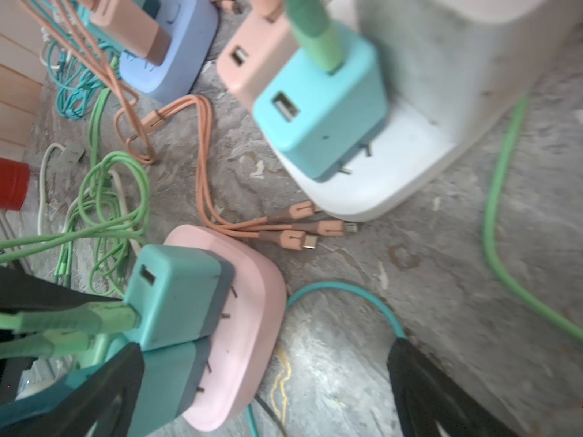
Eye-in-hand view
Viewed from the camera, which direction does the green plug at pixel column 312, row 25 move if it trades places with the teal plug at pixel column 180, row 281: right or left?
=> Left
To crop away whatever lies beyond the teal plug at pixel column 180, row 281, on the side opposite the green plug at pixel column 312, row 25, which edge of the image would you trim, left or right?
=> Left
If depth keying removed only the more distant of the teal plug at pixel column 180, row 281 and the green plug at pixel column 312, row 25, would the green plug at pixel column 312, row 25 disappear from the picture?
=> No
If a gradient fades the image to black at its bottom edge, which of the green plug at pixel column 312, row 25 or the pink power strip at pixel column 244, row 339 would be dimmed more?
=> The pink power strip
